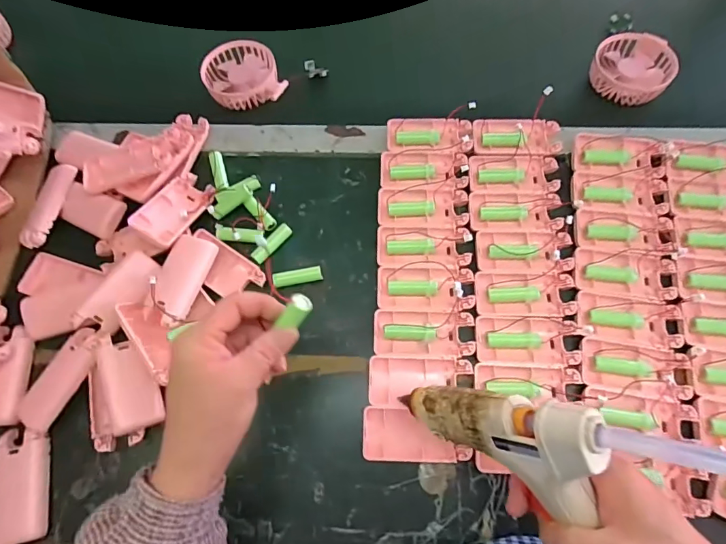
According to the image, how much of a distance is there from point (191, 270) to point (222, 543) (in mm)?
244

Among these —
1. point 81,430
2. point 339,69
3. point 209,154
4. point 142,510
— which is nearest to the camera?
point 142,510

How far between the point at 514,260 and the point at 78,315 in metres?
0.43

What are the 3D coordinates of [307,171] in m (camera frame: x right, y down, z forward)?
(-0.064, -0.116, 0.489)

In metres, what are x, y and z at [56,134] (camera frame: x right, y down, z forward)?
(-0.361, -0.163, 0.503)

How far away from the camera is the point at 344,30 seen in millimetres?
667

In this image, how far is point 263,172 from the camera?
0.49m

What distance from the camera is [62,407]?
392mm

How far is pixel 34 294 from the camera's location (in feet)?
1.42

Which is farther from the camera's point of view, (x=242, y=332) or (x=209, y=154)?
(x=209, y=154)

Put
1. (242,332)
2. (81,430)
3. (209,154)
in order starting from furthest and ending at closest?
(209,154) > (81,430) > (242,332)

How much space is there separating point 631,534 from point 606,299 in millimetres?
227

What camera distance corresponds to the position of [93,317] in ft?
1.35

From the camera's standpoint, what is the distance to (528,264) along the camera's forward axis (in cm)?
42.8

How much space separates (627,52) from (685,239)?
9.97 inches

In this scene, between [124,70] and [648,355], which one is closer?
[648,355]

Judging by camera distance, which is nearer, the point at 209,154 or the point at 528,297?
the point at 528,297

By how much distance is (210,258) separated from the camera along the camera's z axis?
434mm

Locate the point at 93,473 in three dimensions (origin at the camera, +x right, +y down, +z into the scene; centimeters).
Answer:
(-24.2, 18.1, 38.4)

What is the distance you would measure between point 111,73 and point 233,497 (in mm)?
737

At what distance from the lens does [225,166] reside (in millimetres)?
487

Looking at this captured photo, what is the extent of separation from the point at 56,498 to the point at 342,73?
66.2cm

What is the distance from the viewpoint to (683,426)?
1.224 feet
